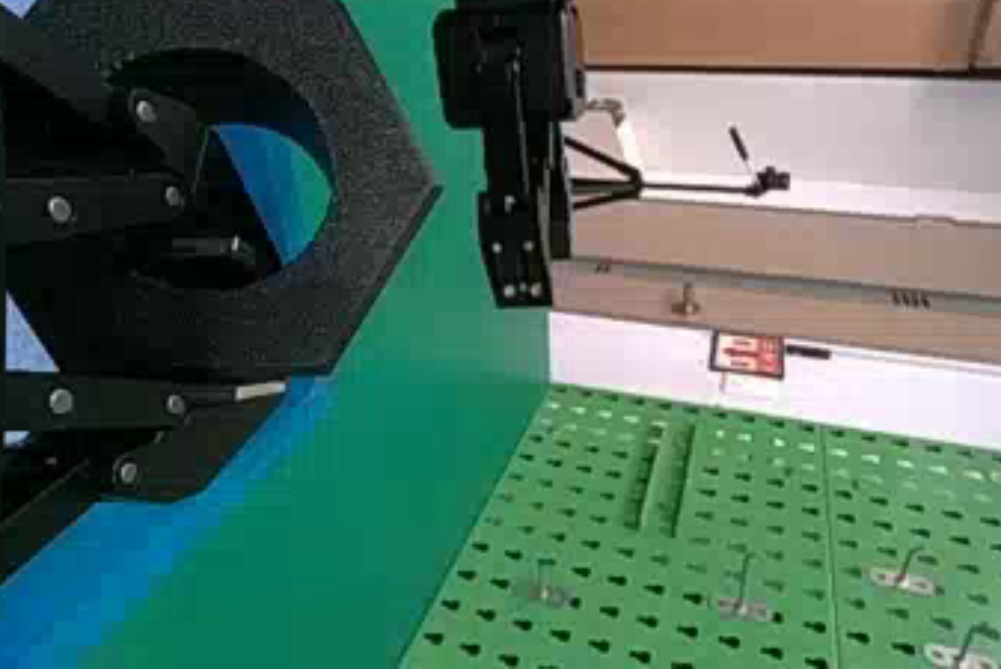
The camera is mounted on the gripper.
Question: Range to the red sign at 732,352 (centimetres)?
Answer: 155.8 centimetres

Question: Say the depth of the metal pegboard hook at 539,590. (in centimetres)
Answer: 84.8 centimetres

